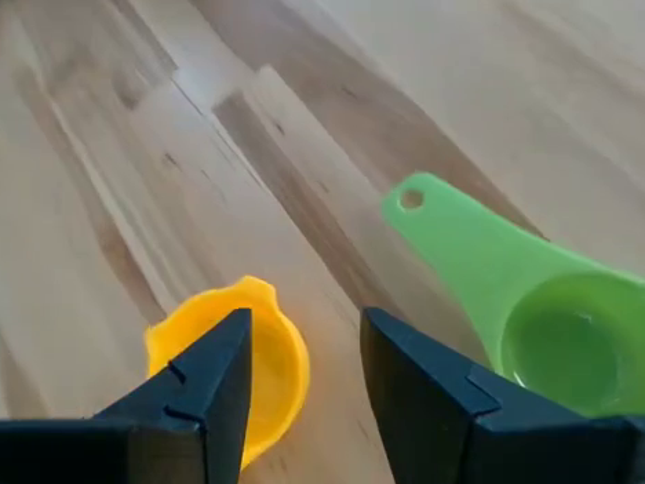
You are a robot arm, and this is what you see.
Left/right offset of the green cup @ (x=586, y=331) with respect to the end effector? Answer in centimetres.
Right: 12.3 centimetres

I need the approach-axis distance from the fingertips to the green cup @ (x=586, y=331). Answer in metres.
0.068 metres

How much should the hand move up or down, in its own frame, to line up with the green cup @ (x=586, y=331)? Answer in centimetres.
Down: 4.3 centimetres

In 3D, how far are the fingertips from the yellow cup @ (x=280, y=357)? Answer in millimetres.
90 millimetres

